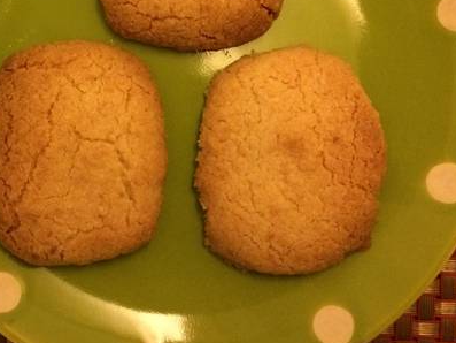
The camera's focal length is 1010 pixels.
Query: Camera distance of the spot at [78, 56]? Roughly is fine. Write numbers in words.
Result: thirty-two centimetres
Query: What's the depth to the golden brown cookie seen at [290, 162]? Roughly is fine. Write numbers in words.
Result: thirty-one centimetres
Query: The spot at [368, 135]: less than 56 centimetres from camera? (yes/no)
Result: yes
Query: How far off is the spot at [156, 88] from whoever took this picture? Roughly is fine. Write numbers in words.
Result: thirty-three centimetres
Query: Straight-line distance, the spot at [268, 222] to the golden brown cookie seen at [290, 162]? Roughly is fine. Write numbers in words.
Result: two centimetres
